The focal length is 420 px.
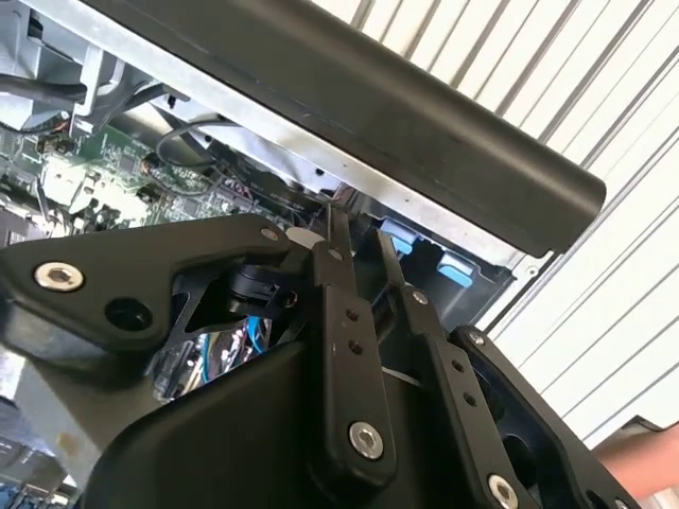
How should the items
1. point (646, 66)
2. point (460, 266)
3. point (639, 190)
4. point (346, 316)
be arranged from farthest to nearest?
point (639, 190) > point (646, 66) > point (460, 266) > point (346, 316)

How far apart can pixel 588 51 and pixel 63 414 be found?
1.106 ft

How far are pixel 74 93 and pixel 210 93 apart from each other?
0.456 feet

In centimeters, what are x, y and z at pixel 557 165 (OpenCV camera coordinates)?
(8.5, -3.3, 16.1)

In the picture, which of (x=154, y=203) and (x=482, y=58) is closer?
(x=482, y=58)

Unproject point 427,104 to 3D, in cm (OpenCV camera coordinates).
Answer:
(3.2, -5.4, 15.3)

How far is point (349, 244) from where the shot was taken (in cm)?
13.2

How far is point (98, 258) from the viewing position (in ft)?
0.248

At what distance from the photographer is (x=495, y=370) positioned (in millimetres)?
108

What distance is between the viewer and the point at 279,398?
0.075 metres

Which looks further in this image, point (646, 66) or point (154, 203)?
point (154, 203)

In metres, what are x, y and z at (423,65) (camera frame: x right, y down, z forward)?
(0.060, -0.131, 0.292)

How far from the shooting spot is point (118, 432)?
0.206ft

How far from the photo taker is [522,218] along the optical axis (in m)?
0.164

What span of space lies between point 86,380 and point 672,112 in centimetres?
36.7

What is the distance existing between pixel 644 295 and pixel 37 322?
41.9 centimetres

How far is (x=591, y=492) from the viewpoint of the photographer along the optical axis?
0.261 ft

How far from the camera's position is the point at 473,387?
8.9 centimetres

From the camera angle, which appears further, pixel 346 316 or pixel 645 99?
pixel 645 99

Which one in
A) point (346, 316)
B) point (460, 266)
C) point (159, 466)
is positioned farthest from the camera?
point (460, 266)

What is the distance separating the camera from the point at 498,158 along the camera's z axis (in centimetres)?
15.8

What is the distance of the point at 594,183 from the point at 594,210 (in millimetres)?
10

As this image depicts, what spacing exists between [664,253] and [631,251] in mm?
25
